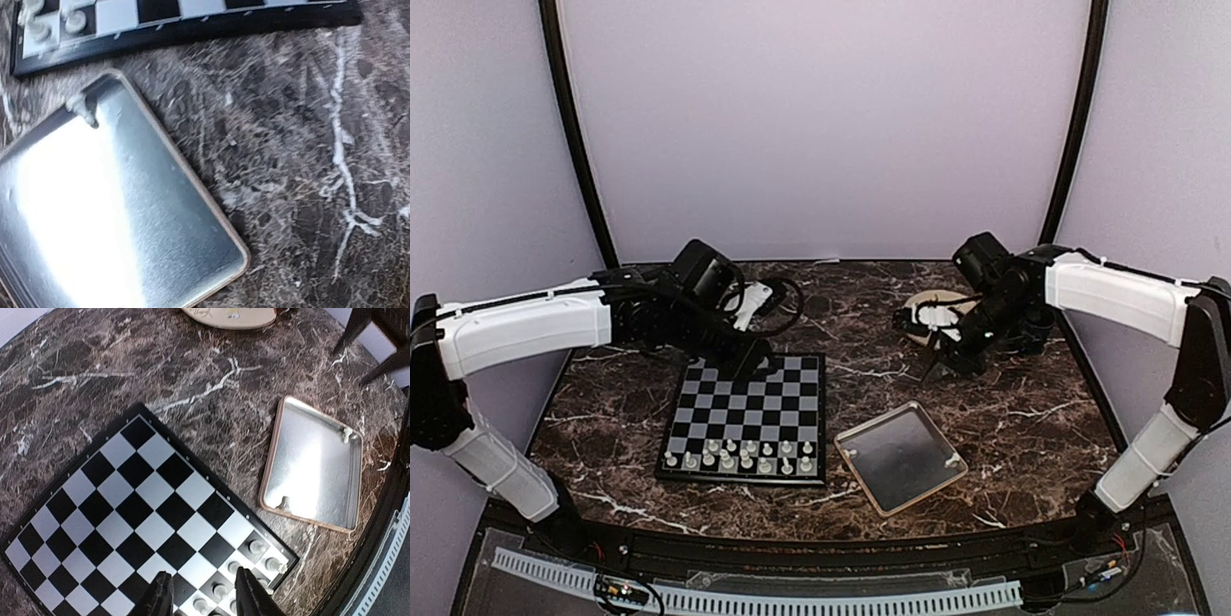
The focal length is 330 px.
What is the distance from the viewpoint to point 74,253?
0.218 m

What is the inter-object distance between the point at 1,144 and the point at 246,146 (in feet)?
0.636

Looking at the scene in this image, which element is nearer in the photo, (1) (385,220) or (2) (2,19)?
(1) (385,220)

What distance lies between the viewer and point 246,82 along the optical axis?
234 mm

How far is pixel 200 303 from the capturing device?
213mm

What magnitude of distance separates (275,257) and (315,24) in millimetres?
176

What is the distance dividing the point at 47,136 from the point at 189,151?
10.9 cm

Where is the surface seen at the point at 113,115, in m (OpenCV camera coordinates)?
(-0.066, -0.028, 0.232)

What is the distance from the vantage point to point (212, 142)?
0.229 metres

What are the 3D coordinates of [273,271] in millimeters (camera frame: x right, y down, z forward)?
(47, 81, 215)

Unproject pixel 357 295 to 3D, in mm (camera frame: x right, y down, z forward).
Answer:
(112, 102, 210)

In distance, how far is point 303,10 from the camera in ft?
0.737

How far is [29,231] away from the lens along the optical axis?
22.1cm

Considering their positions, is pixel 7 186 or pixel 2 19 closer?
pixel 7 186

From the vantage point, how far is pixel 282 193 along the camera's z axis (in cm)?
22.2

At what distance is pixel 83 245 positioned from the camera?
21.9 cm

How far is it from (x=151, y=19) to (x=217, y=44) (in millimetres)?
53

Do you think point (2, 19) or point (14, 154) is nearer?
point (14, 154)

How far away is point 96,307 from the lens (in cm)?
21.2

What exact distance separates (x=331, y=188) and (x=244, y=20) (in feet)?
0.442

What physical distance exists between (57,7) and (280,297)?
27.9cm
